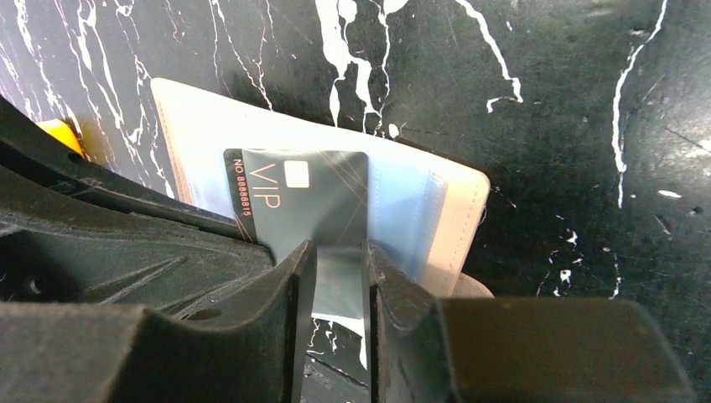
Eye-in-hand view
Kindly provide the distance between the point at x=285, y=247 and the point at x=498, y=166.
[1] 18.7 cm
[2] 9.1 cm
2
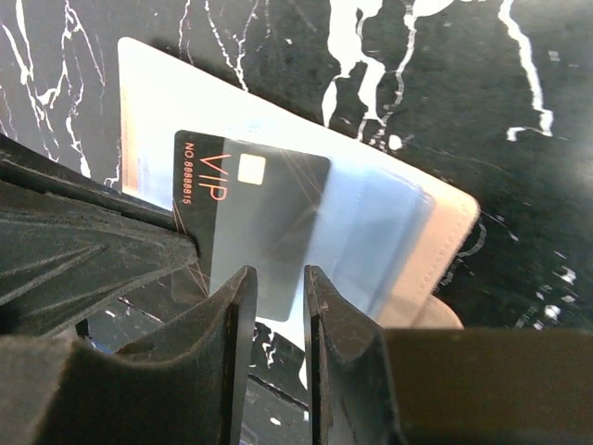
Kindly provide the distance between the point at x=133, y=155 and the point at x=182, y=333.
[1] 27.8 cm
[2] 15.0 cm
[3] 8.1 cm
2
